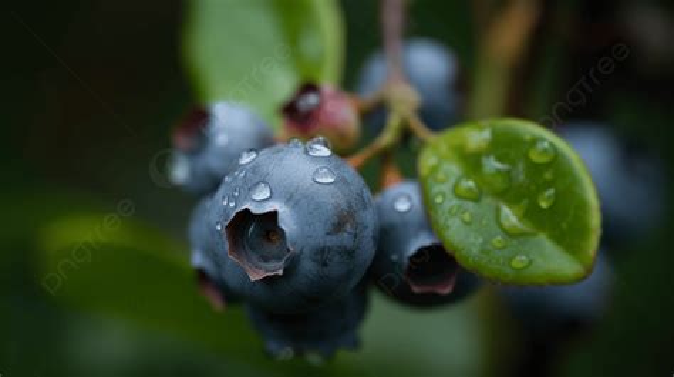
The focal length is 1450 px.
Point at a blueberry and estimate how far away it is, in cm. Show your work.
Position in the image: (293, 226)
Edge pixels: (266, 309), (322, 140)
Apparent span = √((322 − 266)² + (309 − 140)²) = 178 px
Actual span ≈ 1.4 cm
Depth = focal length × actual span / apparent span = 1450 × 1.4 / 178 = 11.4 cm
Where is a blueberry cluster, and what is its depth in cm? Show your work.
Position in the image: (302, 225)
Edge pixels: (177, 131), (435, 305)
Apparent span = √((435 − 177)² + (305 − 131)²) = 311 px
Actual span ≈ 2.5 cm
Depth = focal length × actual span / apparent span = 1450 × 2.5 / 311 = 11.7 cm
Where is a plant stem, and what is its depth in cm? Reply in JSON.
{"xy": [380, 142], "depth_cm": 13.1}
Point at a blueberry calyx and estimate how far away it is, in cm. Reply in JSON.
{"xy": [258, 243], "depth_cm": 11.5}
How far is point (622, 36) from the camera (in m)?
0.172
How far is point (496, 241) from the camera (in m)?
0.120
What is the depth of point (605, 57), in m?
0.170
